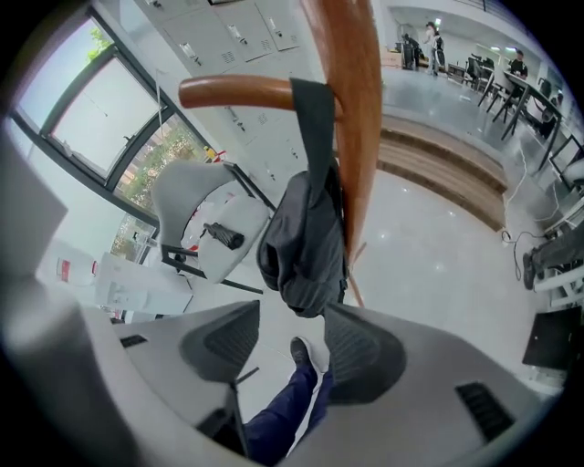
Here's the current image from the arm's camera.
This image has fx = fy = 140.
Is distance camera to pixel x=257, y=219 smaller than 940 millimetres? (Y/N)
Answer:
Y.
Is distance camera to pixel x=242, y=204 smaller than 400 millimetres? (Y/N)
Answer:
N.
Is distance camera to pixel x=255, y=291 smaller than 690 millimetres? (Y/N)
Answer:
N.
Is distance camera to pixel x=390, y=275 smaller than 340 millimetres? (Y/N)
Answer:
N.
Is distance camera to pixel x=169, y=198 smaller than 1000 millimetres? (Y/N)
Answer:
Y.
Is distance camera to pixel x=318, y=345 smaller than 1000 millimetres? (Y/N)
Answer:
Y.
